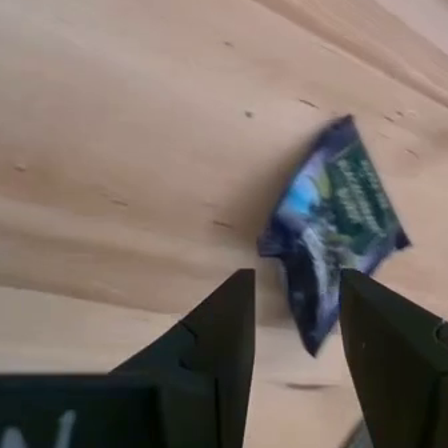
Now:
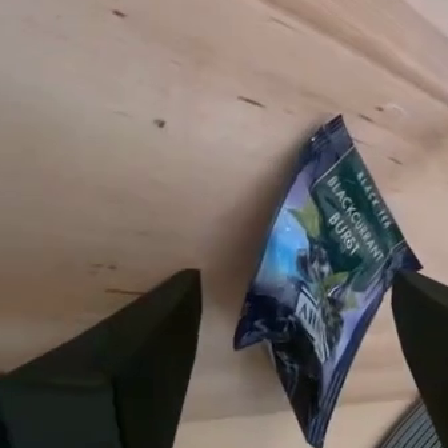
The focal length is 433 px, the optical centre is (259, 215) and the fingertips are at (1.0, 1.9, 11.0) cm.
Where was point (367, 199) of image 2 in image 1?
[368, 182]
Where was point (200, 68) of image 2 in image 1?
[275, 79]
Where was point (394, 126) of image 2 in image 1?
[411, 126]
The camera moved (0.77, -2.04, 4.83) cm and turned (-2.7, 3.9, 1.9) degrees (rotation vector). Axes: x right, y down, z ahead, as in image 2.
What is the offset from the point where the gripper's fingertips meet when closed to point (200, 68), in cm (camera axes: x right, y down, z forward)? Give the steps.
Same point in image 1: (275, 79)
Lens distortion: small
Without the rotation = (275, 79) rotated by (2.7, -3.9, -1.9) degrees = (241, 56)
Disparity in x = 241 - 200 = 41 px
Pixels from centre = 241 - 259 = -18 px
Depth = (focal length × move right - pixels from centre × move ahead) / disparity = (433 × 0.77 - (-18) × 4.83) / 41 = (333.41 - (-86.94)) / 41 = 420.35 / 41 = 10.3 cm
Right of the camera = (x - centre x) × depth / focal length = (200 - 259) × 10.3 / 433 = -1.4 cm
Down from the camera = (y - centre y) × depth / focal length = (68 - 215) × 10.3 / 433 = -3.5 cm
From the fingertips = (right, down, depth) - fingertips = (-1.4, -3.5, 10.3) - (1.0, 1.9, 11.0) = (-2.4, -5.4, -0.7) cm
Between the fingers? no
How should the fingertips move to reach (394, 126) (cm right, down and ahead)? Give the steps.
Same point in image 1: (411, 126)
Lens distortion: small
Without the rotation = (411, 126) rotated by (2.7, -3.9, -1.9) degrees = (377, 102)
Disparity in y = 102 - 126 = -24 px
Pixels from centre = 102 - 215 = -113 px
Depth = (focal length × move down - pixels from centre × move ahead) / disparity = (433 × (-2.04) - (-113) × 4.83) / (-24) = (-883.32 - (-545.79)) / (-24) = -337.53 / (-24) = 14.1 cm
Right of the camera = (x - centre x) × depth / focal length = (394 - 259) × 14.1 / 433 = 4.4 cm
Down from the camera = (y - centre y) × depth / focal length = (126 - 215) × 14.1 / 433 = -2.9 cm
From the fingertips = (right, down, depth) - fingertips = (4.4, -2.9, 14.1) - (1.0, 1.9, 11.0) = (3.4, -4.8, 3.1) cm
Between the fingers? no
